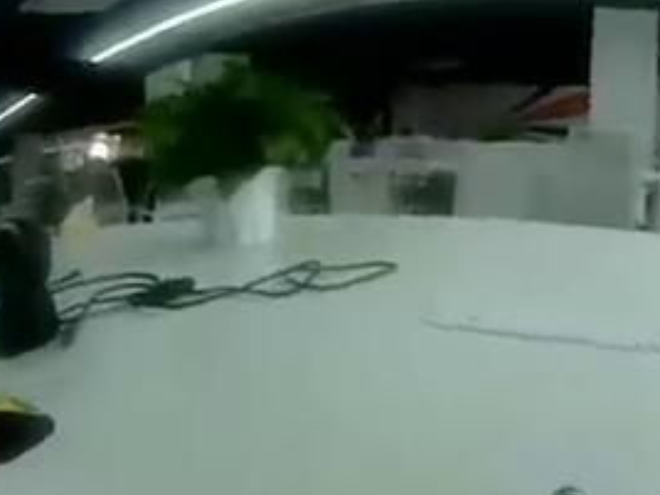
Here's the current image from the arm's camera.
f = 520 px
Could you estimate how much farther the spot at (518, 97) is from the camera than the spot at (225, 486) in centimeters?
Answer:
461.0
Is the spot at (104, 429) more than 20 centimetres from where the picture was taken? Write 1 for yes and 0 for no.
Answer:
1
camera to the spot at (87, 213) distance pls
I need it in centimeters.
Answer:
150.1
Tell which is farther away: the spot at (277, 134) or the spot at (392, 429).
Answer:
spot at (277, 134)
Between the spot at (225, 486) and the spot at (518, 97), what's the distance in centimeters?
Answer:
523.4
